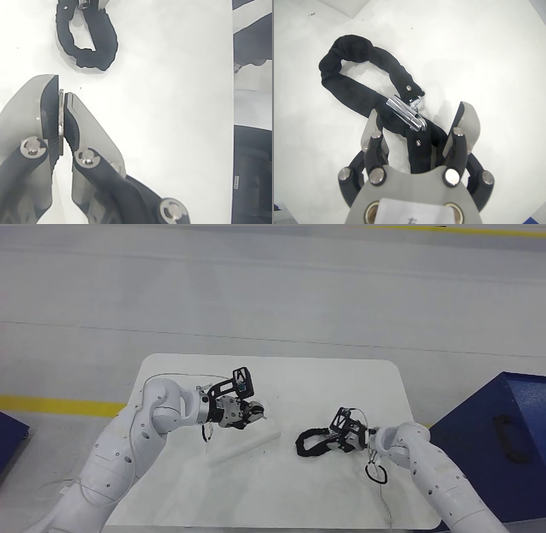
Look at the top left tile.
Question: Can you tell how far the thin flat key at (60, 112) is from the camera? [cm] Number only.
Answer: 11.5

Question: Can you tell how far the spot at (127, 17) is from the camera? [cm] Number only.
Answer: 37.8

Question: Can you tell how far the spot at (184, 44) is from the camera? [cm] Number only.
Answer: 39.8

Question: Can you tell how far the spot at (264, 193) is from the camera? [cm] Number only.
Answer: 82.8

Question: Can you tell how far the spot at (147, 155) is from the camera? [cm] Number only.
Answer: 33.3

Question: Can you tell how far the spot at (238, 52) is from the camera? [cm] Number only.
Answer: 108.0

